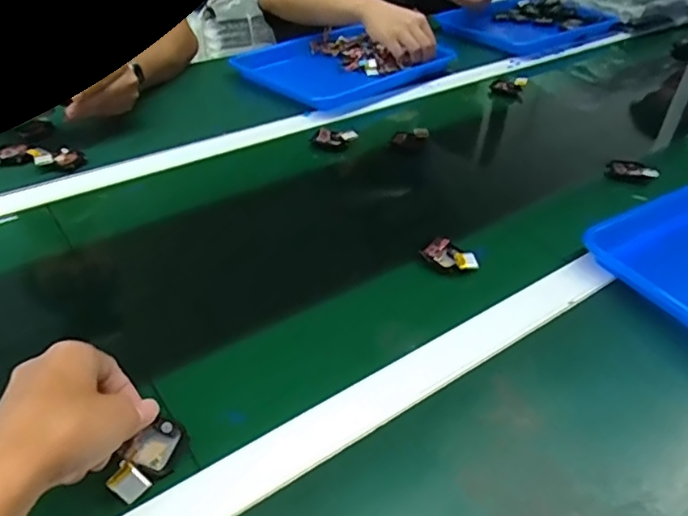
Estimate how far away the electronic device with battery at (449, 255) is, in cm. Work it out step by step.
Endpoints: (427, 245), (477, 269)
Physical span ≈ 5.6 cm
Apparent span = sqrt((477 - 427)^2 + (269 - 245)^2) = 55 px
Focal length ≈ 570 px
Depth = focal length * physical span / apparent span = 570 * 5.6 / 55 = 58.0 cm
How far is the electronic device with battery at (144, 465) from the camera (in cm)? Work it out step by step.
Endpoints: (109, 489), (182, 430)
Physical span ≈ 6.3 cm
Apparent span = sqrt((182 - 109)^2 + (489 - 430)^2) = 94 px
Depth = focal length * physical span / apparent span = 570 * 6.3 / 94 = 38.2 cm
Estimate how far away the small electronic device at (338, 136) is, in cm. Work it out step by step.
Endpoints: (314, 135), (357, 138)
Physical span ≈ 5.8 cm
Apparent span = sqrt((357 - 314)^2 + (138 - 135)^2) = 43 px
Depth = focal length * physical span / apparent span = 570 * 5.8 / 43 = 76.9 cm
